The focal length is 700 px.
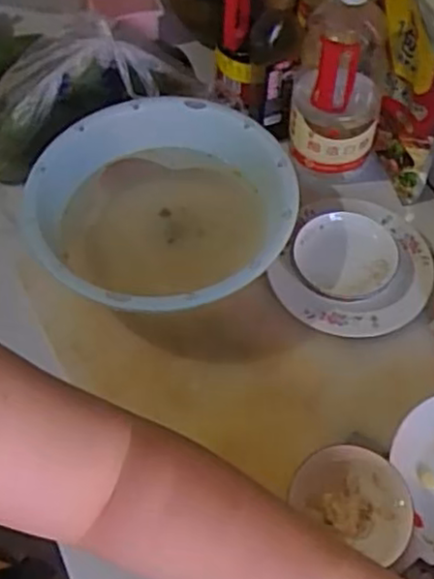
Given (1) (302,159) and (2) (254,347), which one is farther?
(1) (302,159)

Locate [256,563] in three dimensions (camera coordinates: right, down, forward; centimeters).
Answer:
(2.3, 15.9, 41.6)

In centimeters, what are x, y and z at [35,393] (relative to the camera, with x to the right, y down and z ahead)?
(-9.7, 5.5, 37.8)

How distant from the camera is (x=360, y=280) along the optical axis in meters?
0.830

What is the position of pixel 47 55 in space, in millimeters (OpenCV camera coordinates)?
(-217, -301, 891)

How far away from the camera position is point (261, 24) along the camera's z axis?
86.1cm

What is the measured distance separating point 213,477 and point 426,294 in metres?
0.503

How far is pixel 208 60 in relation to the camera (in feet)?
3.660

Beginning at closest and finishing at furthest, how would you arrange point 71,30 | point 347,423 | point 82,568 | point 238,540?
point 238,540, point 82,568, point 347,423, point 71,30

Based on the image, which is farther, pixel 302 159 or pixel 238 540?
pixel 302 159

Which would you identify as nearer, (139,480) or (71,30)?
(139,480)

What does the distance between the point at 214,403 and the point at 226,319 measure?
0.097 meters

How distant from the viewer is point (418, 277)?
85.3 centimetres

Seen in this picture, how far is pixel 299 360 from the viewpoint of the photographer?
2.655 feet

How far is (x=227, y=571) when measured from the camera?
0.418 m

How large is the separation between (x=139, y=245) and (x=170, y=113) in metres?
0.170

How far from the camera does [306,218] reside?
0.894m

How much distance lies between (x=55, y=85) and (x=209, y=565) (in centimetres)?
66.3

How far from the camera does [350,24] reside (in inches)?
30.79

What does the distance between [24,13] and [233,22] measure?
0.396 meters

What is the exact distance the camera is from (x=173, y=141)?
0.892 meters

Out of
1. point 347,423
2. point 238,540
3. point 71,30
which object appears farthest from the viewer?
point 71,30

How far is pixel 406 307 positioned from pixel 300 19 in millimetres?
374
